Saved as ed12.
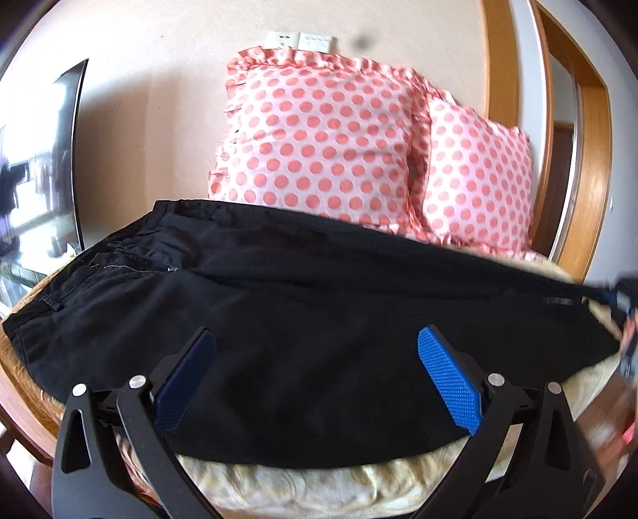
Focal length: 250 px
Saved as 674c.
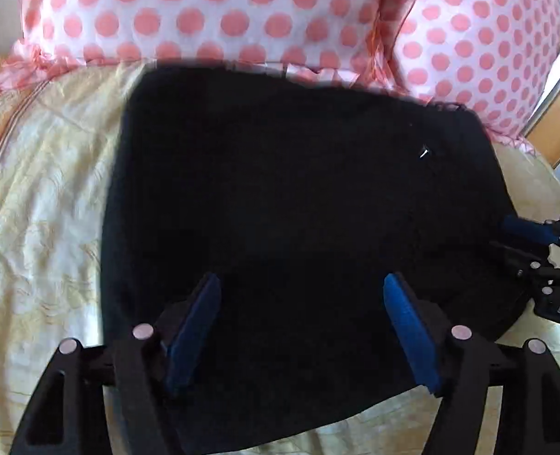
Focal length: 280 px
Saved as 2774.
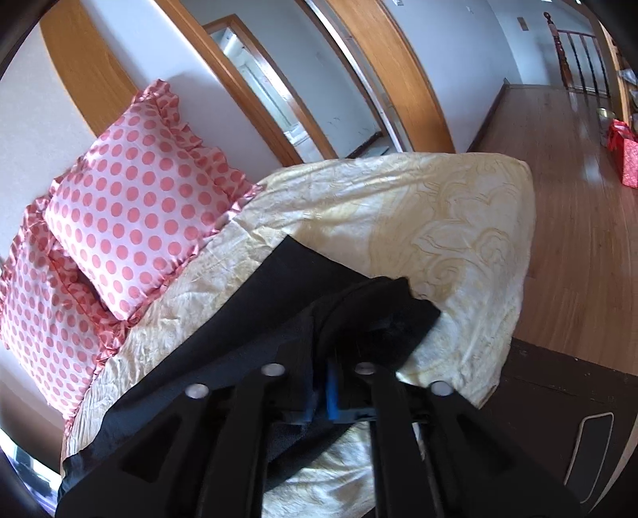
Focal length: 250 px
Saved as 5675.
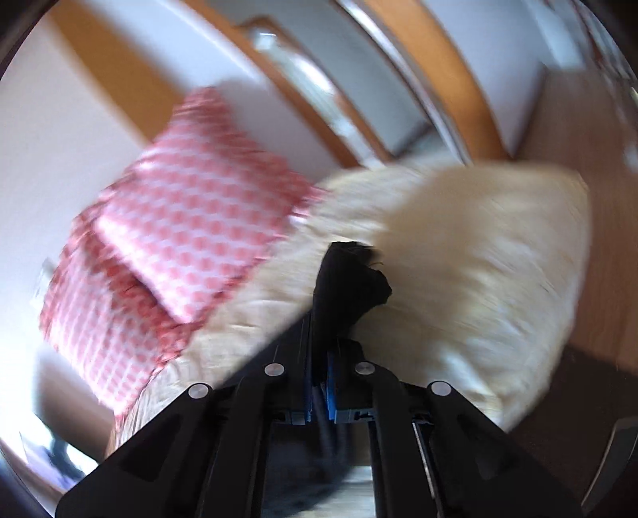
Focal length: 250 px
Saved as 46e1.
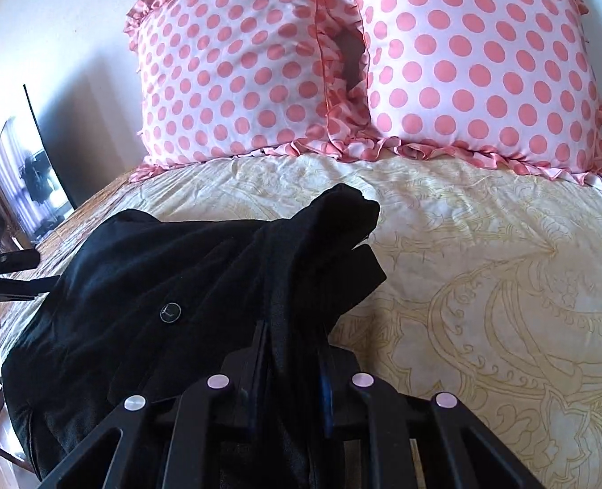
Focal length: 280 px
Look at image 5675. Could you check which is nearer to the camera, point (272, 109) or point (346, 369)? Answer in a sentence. The nearer one is point (346, 369).
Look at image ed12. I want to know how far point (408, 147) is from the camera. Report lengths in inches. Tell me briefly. Roughly 20.4 inches from the viewpoint.
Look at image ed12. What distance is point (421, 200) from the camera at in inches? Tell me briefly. Maybe 22.5 inches.
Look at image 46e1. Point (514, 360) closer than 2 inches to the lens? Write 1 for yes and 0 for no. 0
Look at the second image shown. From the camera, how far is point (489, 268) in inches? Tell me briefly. Approximately 6.4 inches.
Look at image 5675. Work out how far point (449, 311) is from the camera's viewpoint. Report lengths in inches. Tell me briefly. Depth: 5.9 inches.
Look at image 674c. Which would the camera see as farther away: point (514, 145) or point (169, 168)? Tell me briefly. point (514, 145)
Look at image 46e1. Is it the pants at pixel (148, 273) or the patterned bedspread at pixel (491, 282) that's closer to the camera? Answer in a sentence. The closer one is the patterned bedspread.
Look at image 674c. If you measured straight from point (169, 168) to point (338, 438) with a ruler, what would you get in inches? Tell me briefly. Looks like 6.1 inches.
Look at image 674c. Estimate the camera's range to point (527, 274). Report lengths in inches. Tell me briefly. 5.5 inches, roughly.
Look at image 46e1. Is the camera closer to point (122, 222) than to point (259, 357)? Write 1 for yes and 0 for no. 0
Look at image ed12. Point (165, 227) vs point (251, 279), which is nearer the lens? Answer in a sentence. It's point (251, 279).
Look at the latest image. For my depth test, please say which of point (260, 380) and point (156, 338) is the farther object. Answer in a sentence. Point (156, 338) is the farther one.
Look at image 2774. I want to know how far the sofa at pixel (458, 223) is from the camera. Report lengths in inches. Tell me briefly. Maybe 5.8 inches.
